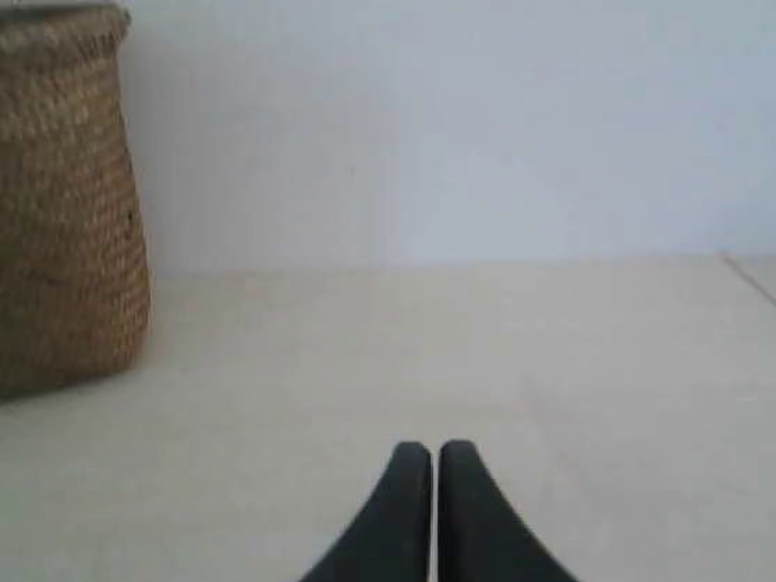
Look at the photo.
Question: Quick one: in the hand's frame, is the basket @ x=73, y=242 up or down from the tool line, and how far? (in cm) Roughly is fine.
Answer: down by 5 centimeters

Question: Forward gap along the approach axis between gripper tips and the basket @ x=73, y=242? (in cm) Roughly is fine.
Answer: 35 centimeters

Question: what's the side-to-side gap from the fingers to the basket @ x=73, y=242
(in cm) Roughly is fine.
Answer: left by 24 centimeters

